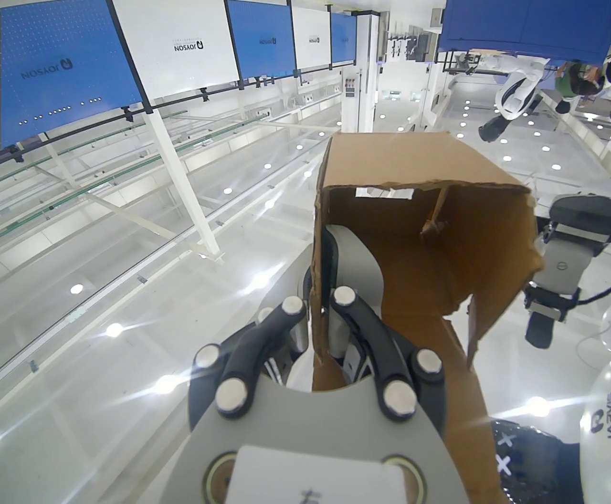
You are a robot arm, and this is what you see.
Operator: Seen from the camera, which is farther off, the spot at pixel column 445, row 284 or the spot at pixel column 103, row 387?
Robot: spot at pixel column 103, row 387
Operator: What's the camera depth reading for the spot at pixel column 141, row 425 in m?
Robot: 3.22
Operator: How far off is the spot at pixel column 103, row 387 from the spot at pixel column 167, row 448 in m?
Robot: 1.40
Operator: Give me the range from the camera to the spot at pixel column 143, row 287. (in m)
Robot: 4.07
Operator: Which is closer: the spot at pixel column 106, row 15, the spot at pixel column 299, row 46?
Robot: spot at pixel column 106, row 15
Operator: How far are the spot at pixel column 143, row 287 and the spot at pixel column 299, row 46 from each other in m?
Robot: 5.17
